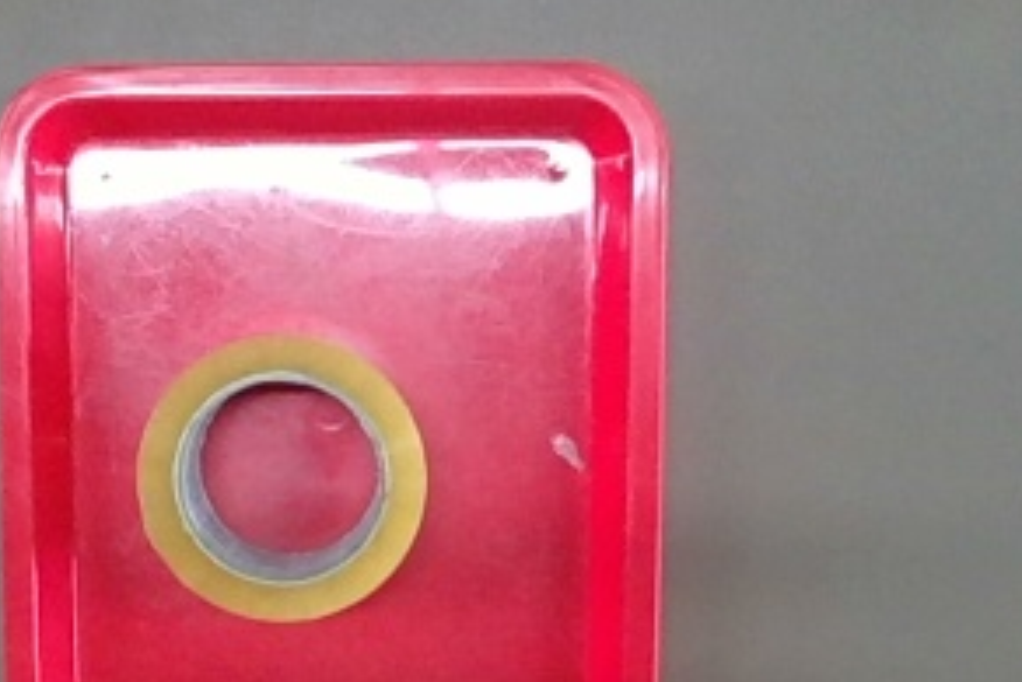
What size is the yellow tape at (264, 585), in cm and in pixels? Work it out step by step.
Physical size ≈ 11.1 cm
Opposite edges: (138, 479), (425, 479)
Size in pixels = 425 − 138 = 287 px
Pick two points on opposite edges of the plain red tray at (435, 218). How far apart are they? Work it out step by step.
Physical size ≈ 26.3 cm
Opposite edges: (5, 475), (659, 475)
Size in pixels = 659 − 5 = 654 px
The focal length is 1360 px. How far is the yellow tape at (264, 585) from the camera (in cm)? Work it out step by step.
Distance = focal length × physical size / size in pixels = 1360 × 11.1 / 287 = 52.6 cm
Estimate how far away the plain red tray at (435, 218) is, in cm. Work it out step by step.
Distance = focal length × physical size / size in pixels = 1360 × 26.3 / 654 = 54.7 cm
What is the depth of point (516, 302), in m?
0.565
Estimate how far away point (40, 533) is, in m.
0.555
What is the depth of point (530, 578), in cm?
57.6
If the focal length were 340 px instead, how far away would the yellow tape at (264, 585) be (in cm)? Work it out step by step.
Distance = focal length × physical size / size in pixels = 340 × 11.1 / 287 = 13.1 cm
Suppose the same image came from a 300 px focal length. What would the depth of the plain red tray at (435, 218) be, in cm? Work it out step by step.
Distance = focal length × physical size / size in pixels = 300 × 26.3 / 654 = 12.1 cm
